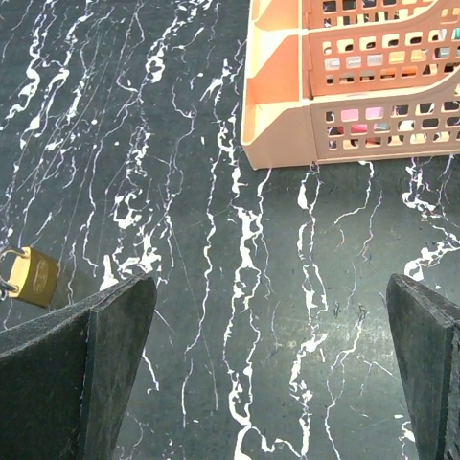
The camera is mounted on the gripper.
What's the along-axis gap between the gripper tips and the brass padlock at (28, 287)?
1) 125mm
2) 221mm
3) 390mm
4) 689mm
1
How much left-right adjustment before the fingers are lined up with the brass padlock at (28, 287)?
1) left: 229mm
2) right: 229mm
1
